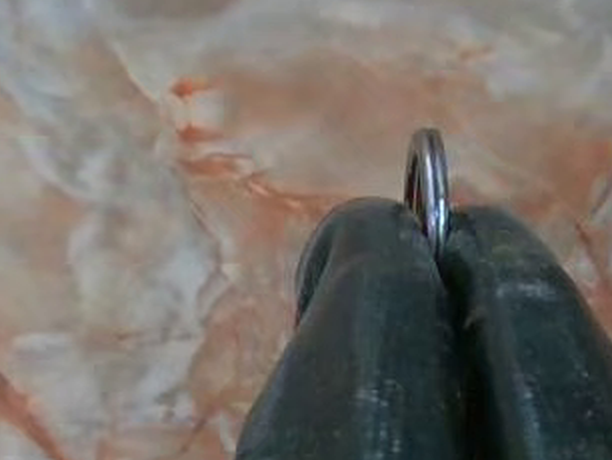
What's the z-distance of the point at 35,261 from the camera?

roughly 40.6cm

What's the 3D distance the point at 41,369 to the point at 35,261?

roughly 7.1cm

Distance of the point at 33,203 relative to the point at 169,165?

roughly 6.6cm

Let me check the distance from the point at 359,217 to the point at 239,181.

roughly 30.7cm

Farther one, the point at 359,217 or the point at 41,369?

the point at 41,369

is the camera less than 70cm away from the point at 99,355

yes

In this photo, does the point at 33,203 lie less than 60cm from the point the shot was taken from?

yes

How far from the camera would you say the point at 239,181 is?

roughly 39.0cm

